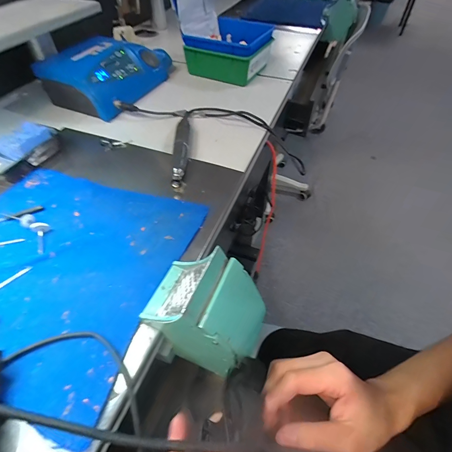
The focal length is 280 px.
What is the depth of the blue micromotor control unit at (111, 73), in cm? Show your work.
Opposite edges: (51, 101), (165, 51)
Actual size ≈ 26.9 cm
Size in pixels = √((165 − 51)² + (101 − 51)²) = 124 px
Distance = focal length × actual size ÷ size in pixels = 280 × 26.9 ÷ 124 = 60.7 cm
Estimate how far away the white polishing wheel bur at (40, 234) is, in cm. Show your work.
Opposite edges: (33, 222), (43, 253)
Actual size ≈ 4.0 cm
Size in pixels = √((43 − 33)² + (253 − 222)²) = 33 px
Distance = focal length × actual size ÷ size in pixels = 280 × 4.0 ÷ 33 = 33.9 cm
